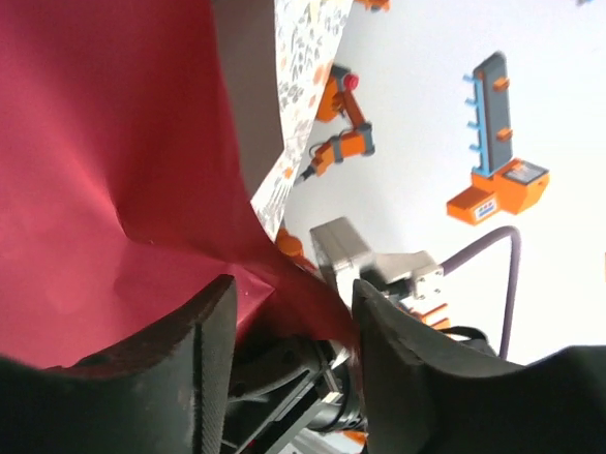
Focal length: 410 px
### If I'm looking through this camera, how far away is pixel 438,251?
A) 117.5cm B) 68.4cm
B

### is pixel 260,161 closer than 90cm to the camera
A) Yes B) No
A

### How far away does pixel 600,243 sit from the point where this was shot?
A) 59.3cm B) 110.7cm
A

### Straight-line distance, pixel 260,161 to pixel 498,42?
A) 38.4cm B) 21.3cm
A

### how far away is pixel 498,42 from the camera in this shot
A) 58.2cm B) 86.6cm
A

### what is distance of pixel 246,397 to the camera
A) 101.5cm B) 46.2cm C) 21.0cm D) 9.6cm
C

